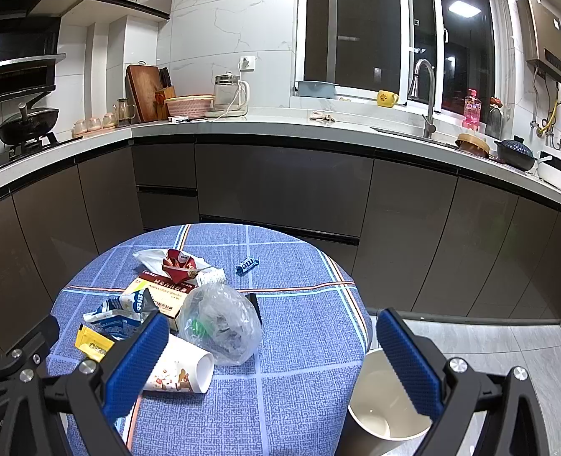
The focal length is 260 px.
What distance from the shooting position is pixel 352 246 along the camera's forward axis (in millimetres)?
989

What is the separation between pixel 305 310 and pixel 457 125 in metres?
1.421

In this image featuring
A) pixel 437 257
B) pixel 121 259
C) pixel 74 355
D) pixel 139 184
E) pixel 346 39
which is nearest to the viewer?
pixel 74 355

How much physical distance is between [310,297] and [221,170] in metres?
0.712

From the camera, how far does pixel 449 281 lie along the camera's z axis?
0.947 meters

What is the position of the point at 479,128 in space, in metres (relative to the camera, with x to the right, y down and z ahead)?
(1.241, -0.636, 1.159)

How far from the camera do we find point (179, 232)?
23.59 inches

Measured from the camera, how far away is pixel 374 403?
449 millimetres

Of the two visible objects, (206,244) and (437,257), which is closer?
(206,244)

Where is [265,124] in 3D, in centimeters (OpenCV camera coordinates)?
(-5.1, -36.5, 85.5)

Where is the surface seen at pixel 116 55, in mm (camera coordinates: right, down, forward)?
(-980, -1061, 1052)

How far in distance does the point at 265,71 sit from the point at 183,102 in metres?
0.490

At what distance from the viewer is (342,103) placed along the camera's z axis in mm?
1280

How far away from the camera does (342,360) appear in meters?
0.301

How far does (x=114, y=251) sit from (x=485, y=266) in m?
1.353

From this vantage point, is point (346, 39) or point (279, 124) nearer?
point (279, 124)

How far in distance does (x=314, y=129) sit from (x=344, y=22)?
3.268ft

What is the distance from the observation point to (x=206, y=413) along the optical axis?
223 millimetres

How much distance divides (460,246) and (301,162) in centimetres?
73.0

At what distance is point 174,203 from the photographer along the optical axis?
1.094 meters

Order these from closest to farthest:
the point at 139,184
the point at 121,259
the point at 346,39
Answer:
the point at 121,259
the point at 139,184
the point at 346,39

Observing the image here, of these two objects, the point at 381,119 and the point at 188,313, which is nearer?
the point at 188,313

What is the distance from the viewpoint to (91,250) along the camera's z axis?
860 mm
